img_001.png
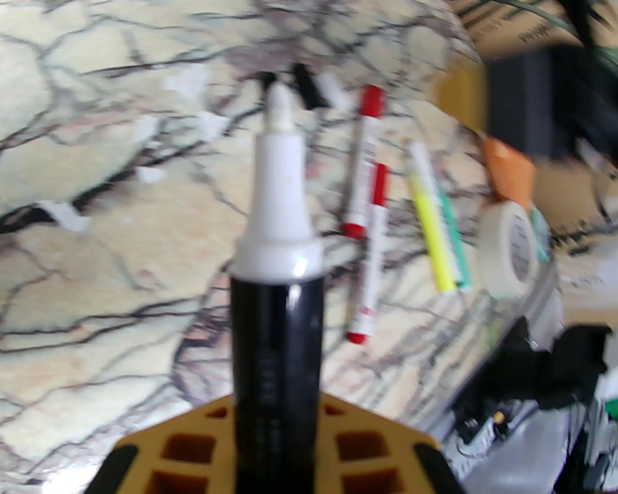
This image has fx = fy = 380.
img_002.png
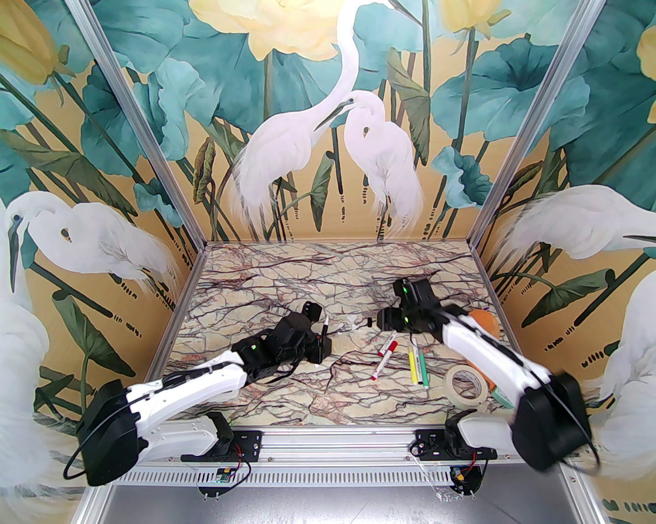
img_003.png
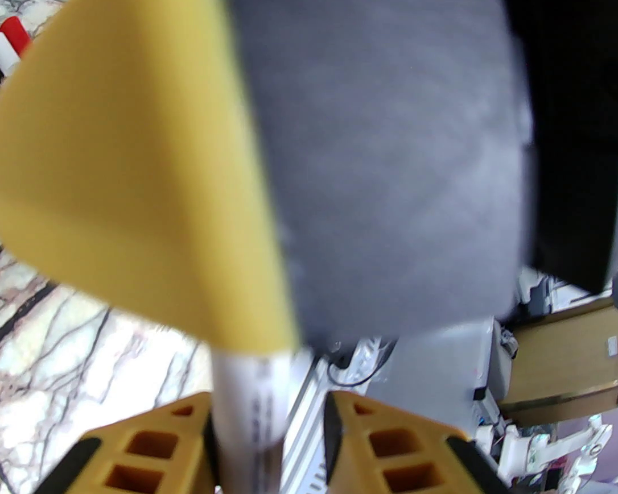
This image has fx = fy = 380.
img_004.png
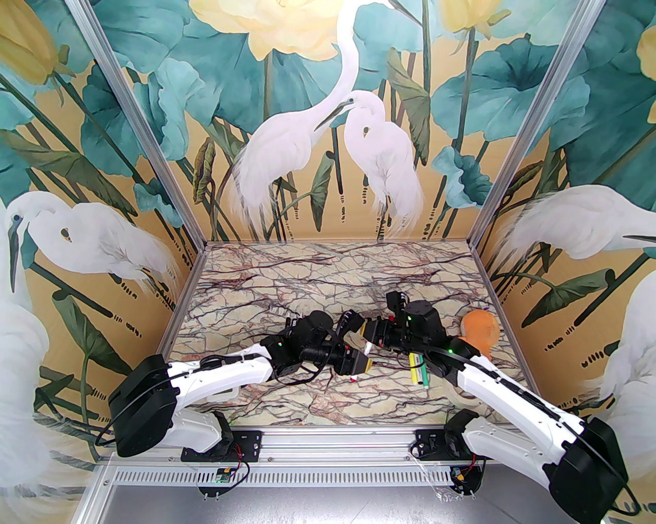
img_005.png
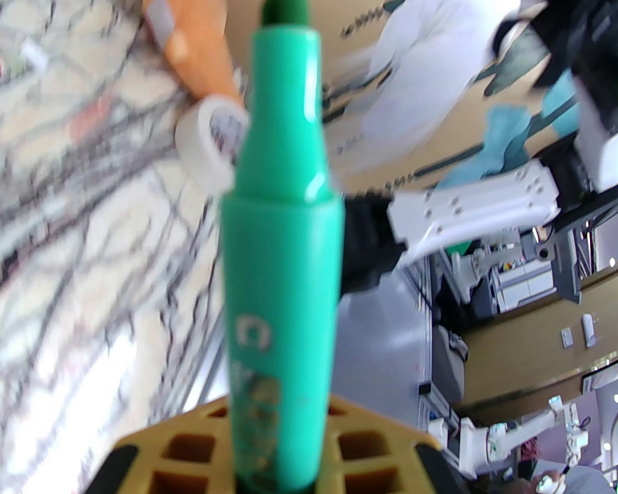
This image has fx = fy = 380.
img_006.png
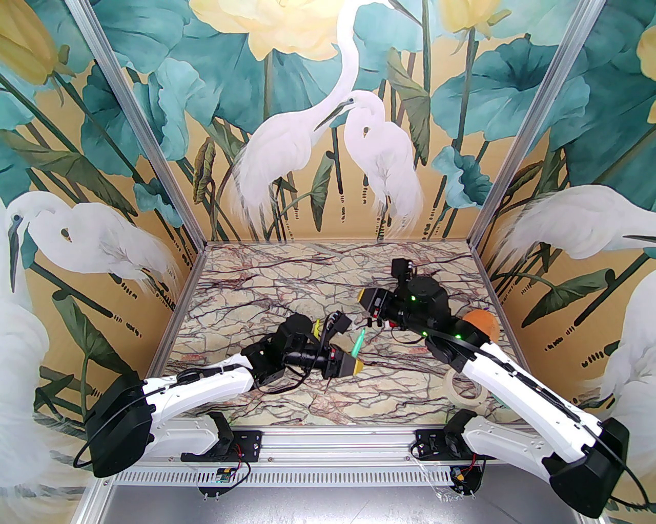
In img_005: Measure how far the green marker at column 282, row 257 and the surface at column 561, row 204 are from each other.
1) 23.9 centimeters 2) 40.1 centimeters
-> 2
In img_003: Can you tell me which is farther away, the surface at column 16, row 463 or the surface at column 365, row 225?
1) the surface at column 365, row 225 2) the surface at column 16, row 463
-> 2
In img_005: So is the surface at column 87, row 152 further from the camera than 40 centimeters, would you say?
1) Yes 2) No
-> 2
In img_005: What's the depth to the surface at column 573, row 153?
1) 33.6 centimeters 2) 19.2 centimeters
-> 1
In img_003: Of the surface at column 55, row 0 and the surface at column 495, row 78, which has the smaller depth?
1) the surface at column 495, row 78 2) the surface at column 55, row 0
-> 1
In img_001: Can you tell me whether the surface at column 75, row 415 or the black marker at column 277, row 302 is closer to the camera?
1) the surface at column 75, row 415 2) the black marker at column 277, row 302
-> 2
